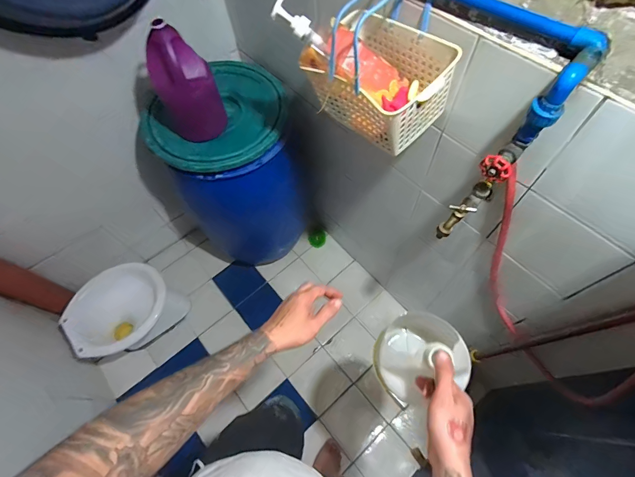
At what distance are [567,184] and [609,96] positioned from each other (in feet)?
0.529

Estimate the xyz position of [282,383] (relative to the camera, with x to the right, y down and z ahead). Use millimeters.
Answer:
(-149, 612, 1381)

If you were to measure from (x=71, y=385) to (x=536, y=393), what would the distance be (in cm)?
167.6

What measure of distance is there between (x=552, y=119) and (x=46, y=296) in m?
1.643

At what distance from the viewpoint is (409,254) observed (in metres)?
1.122

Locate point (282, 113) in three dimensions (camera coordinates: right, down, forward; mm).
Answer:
(-110, -391, 1023)

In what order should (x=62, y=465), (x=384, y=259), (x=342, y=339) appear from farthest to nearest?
(x=342, y=339) > (x=384, y=259) > (x=62, y=465)

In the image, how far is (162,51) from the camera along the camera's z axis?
0.789 metres

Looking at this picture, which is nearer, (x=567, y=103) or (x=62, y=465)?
(x=62, y=465)

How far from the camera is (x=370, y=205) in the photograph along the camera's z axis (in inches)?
48.32

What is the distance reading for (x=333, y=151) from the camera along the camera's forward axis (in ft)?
4.034

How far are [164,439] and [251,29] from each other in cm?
132.5

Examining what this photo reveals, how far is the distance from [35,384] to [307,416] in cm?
105.5

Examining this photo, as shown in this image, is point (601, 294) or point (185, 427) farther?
point (601, 294)

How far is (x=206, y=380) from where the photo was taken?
41.1cm

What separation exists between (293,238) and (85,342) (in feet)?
3.160

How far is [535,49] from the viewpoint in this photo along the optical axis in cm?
48.1

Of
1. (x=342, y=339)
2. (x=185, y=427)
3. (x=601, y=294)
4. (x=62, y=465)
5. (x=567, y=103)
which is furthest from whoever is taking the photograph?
(x=342, y=339)

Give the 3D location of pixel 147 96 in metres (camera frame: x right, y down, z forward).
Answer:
(-0.574, -0.477, 1.105)

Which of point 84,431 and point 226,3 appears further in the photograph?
point 226,3

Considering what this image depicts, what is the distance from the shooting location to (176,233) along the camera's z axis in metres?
1.618

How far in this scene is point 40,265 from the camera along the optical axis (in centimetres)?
130.0

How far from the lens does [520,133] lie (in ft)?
1.733
